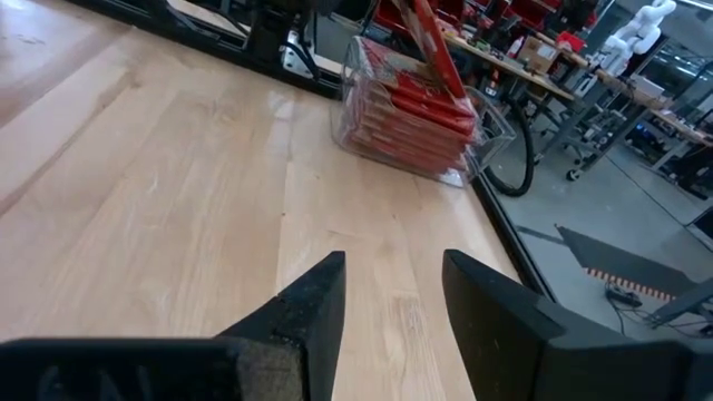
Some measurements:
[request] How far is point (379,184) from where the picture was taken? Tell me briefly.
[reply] It's about 46.7 centimetres away.
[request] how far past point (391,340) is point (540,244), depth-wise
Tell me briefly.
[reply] 208.0 centimetres behind.
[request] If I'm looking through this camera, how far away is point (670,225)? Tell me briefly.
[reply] Roughly 393.8 centimetres.
